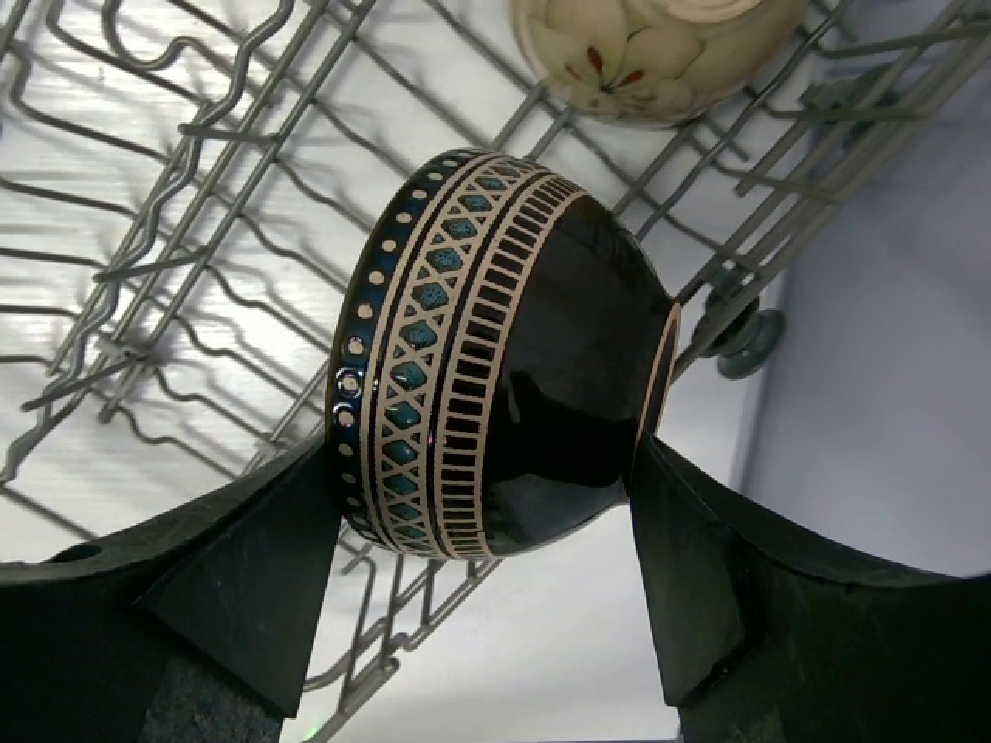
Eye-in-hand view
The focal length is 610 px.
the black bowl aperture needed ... 7.2 cm
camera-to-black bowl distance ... 11.5 cm
